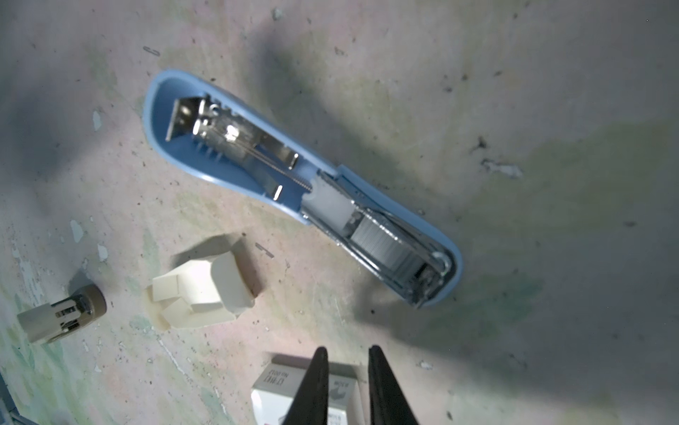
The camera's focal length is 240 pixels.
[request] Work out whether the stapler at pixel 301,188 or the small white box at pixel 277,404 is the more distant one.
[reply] the small white box
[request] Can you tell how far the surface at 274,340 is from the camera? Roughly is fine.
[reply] around 133 millimetres
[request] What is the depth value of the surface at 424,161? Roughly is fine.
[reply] around 85 millimetres
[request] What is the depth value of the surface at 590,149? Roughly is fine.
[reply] around 68 millimetres
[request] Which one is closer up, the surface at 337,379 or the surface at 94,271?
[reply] the surface at 337,379
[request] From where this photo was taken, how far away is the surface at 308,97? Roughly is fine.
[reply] around 96 millimetres
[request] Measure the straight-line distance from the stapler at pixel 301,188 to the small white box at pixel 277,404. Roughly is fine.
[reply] around 100 millimetres
